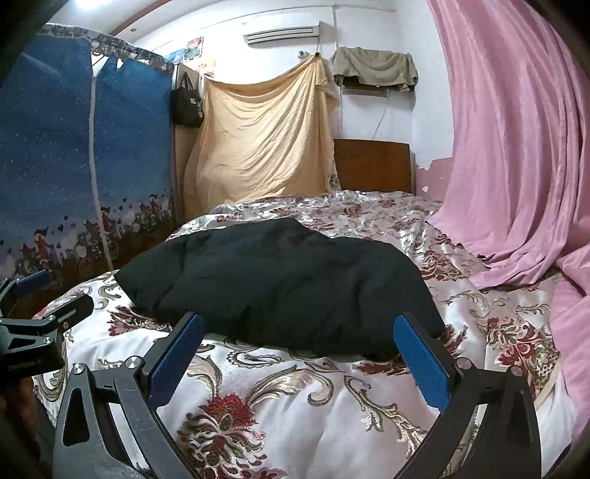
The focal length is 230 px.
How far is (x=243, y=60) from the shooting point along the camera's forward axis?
1.708 m

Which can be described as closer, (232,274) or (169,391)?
(169,391)

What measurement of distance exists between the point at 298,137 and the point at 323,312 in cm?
168.9

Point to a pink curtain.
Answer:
[516, 129]

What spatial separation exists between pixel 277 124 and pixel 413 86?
135.4 cm

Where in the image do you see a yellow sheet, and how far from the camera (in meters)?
(258, 140), 1.653 meters

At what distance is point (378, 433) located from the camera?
12.0 cm

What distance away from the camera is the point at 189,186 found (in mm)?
1583

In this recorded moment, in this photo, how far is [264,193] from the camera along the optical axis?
151.5 cm

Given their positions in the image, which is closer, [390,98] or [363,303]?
[363,303]

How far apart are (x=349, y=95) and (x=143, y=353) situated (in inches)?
90.88

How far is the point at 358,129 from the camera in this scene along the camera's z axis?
182.0 centimetres

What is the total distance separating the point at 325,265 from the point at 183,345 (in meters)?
0.275

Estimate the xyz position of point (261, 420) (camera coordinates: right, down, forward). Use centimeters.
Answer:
(-2.7, 13.6, 14.4)

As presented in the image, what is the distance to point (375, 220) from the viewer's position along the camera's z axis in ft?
3.305

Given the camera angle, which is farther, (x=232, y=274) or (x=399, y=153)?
(x=399, y=153)

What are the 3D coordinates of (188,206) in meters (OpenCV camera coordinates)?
(-0.828, -0.350, 1.621)

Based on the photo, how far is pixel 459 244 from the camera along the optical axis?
655 millimetres

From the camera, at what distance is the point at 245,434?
0.135 m
